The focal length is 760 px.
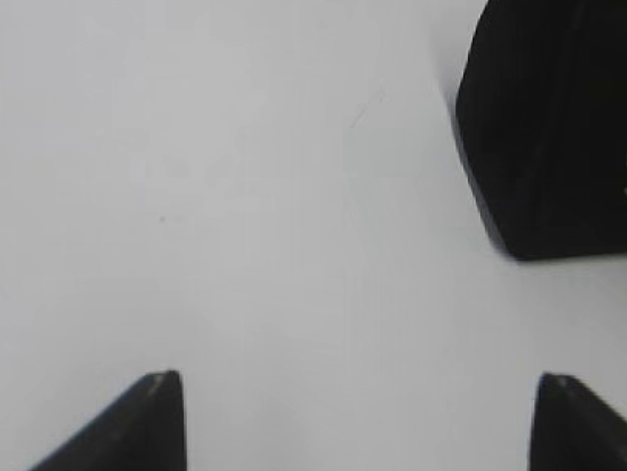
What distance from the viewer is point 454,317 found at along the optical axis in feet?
1.359

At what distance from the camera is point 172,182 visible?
18.75 inches

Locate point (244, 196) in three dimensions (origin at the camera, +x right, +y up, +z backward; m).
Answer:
(-0.042, 0.024, -0.471)

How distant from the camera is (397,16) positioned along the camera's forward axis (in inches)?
24.31

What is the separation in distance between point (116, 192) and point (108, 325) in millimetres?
99

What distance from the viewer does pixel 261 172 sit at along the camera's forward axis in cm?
48.6

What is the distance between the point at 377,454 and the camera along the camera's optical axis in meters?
0.358

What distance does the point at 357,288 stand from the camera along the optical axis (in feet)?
1.396

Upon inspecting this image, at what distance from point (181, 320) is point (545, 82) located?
0.744 ft

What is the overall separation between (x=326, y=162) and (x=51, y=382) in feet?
0.706

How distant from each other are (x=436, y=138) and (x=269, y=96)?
0.399ft

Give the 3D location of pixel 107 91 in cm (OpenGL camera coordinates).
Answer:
(-14.3, 10.0, -53.4)

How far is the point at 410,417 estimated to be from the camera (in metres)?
0.372

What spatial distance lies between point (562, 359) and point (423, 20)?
32.6cm

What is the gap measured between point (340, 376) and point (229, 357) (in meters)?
0.058

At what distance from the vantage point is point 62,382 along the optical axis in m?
0.380

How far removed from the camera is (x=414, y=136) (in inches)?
20.38

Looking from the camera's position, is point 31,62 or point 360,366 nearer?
point 360,366

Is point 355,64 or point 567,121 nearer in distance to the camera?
point 567,121

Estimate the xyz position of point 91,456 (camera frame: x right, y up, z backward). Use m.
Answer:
(-0.026, -0.026, -0.092)

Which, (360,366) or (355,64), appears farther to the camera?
(355,64)
